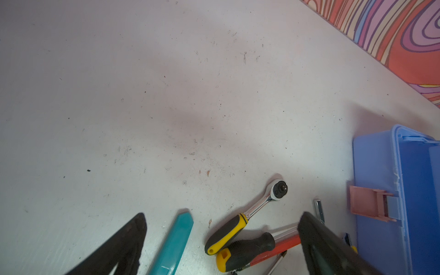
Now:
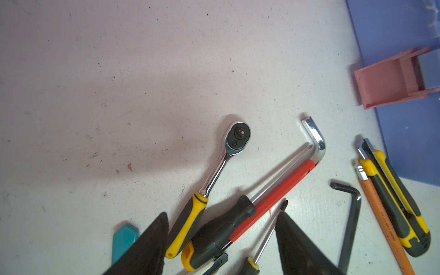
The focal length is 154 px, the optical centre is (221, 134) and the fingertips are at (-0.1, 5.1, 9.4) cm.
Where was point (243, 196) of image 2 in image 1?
[268, 233]
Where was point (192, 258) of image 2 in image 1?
[228, 261]
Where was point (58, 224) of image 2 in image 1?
[146, 187]
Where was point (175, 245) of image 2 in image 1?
[218, 245]
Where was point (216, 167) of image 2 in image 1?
[259, 202]
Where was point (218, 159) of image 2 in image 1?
[261, 198]
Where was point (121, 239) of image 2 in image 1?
[183, 221]
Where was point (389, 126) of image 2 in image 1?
[362, 232]
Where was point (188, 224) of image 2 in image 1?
[231, 233]
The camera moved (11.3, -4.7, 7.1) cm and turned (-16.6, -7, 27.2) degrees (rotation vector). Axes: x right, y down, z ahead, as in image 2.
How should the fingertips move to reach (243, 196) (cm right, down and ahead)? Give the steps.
In image 1: (268, 233)
Lens distortion: small
With the camera's turn undone = (268, 233) rotated by (16.6, 7, -27.2) degrees = (311, 150)
Shift in x = 311 - 243 = 68 px
Pixels from centre = 311 - 221 = 90 px
Depth = (focal length * move right - pixels from centre * move ahead) / shift = (154 * 11.3 - 90 * 7.1) / 68 = (1740.2 - 639) / 68 = 1101.2 / 68 = 16.2 cm
Right of the camera: about 2.4 cm
Down from the camera: about 6.0 cm
Offset = (right, down, depth) - fingertips = (2.4, 6.0, 16.2) - (-0.1, 5.1, 9.4) = (2.5, 0.9, 6.8) cm
Between the fingers? no
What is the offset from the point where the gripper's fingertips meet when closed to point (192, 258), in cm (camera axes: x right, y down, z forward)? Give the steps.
In image 1: (228, 261)
Lens distortion: small
With the camera's turn undone = (228, 261) rotated by (16.6, 7, -27.2) degrees = (285, 185)
Shift in x = 285 - 192 = 93 px
Pixels from centre = 285 - 221 = 64 px
Depth = (focal length * move right - pixels from centre * move ahead) / shift = (154 * 11.3 - 64 * 7.1) / 93 = (1740.2 - 454.4) / 93 = 1285.8 / 93 = 13.8 cm
Right of the camera: about -2.6 cm
Down from the camera: about 10.4 cm
Offset = (right, down, depth) - fingertips = (-2.6, 10.4, 13.8) - (-0.1, 5.1, 9.4) = (-2.5, 5.3, 4.4) cm
Between the fingers? no
